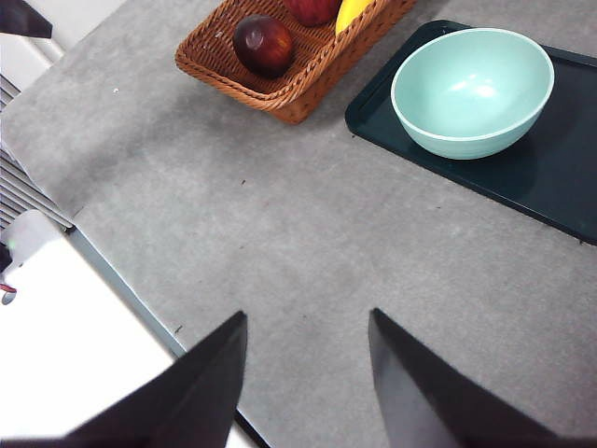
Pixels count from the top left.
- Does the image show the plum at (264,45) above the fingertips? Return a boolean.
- true
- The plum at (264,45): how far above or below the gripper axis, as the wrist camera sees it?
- up 86 millimetres
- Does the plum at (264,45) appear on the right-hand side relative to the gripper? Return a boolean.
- false
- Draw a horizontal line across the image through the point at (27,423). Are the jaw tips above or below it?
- above
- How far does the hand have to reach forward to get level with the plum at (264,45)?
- 386 millimetres
